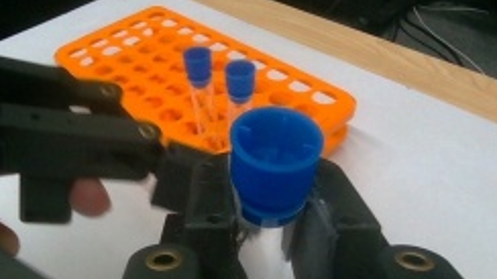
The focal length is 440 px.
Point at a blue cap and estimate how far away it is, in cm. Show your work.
Location: (278, 141)
Opposite edges: (277, 108), (277, 225)
Span in pixels = 225 - 108 = 117 px
True span: about 2.0 cm
Depth = focal length * true span / span in pixels = 440 * 2.0 / 117 = 7.5 cm
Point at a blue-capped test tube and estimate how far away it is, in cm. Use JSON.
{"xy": [196, 53], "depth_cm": 24.9}
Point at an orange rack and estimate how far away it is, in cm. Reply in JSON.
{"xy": [129, 53], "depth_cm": 38.4}
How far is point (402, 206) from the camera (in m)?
0.307
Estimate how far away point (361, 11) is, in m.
1.575
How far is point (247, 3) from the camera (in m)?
0.589
